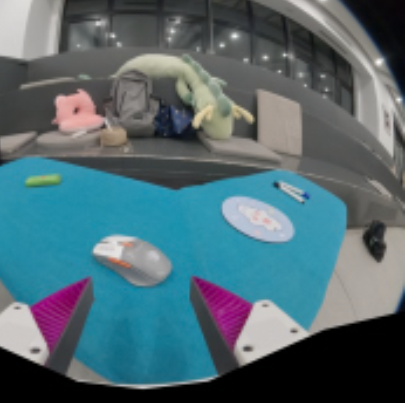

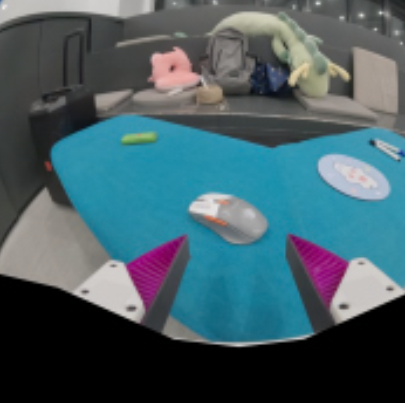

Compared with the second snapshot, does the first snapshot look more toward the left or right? right
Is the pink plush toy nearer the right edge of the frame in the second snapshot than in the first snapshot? yes
